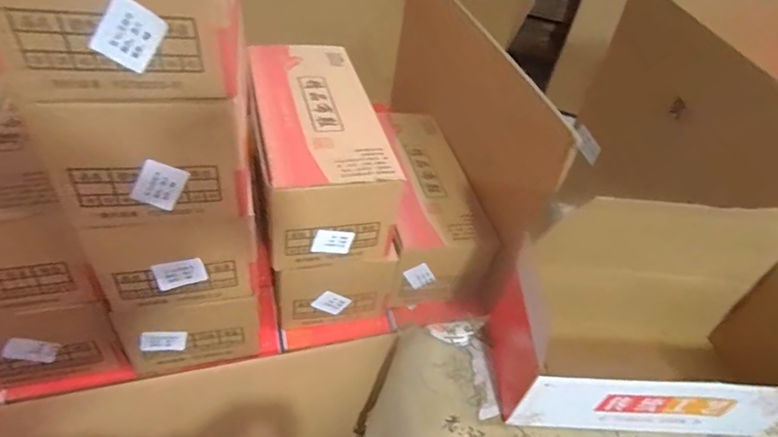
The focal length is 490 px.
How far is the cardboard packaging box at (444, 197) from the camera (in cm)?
70.7
